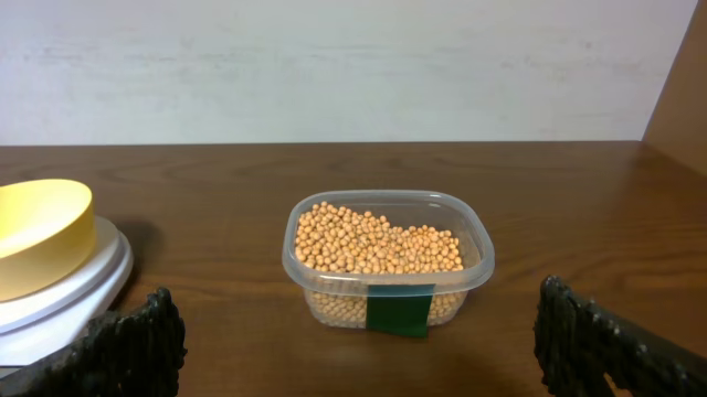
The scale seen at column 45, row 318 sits 0.293 m from the gripper's fingertips.
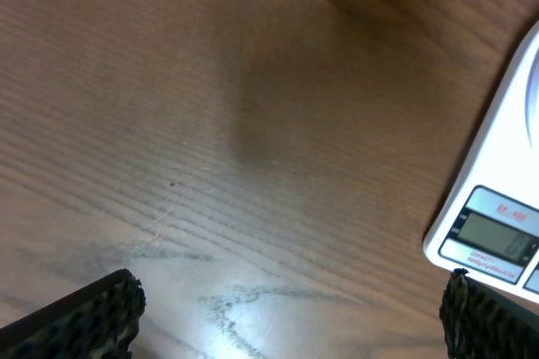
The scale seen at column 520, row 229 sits 0.197 m from the gripper's fingertips.
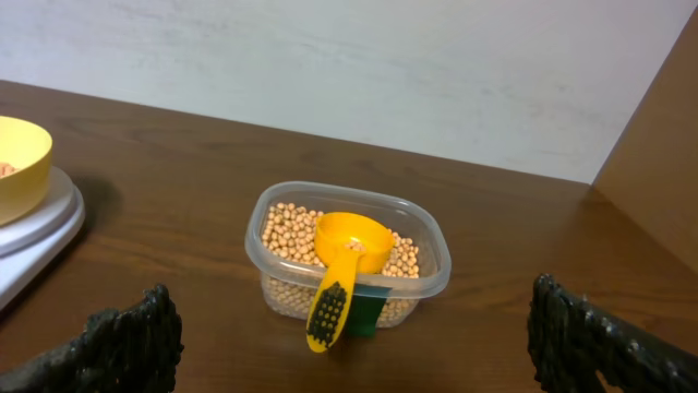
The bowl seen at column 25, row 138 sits 0.341 m from the gripper's fingertips.
